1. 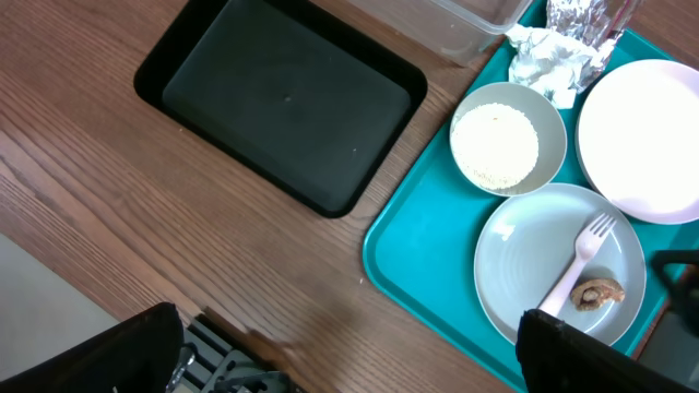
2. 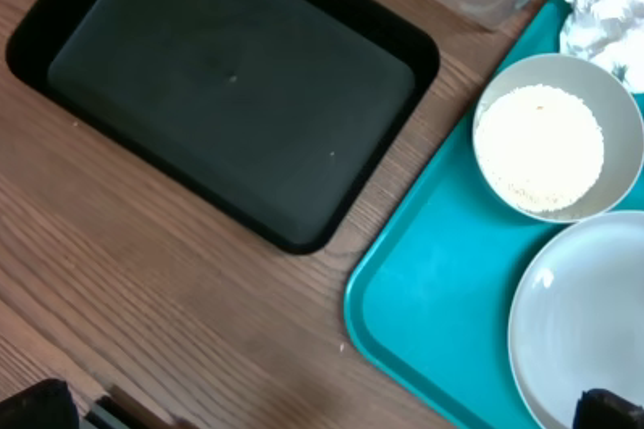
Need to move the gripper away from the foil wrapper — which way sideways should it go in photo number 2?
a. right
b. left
b

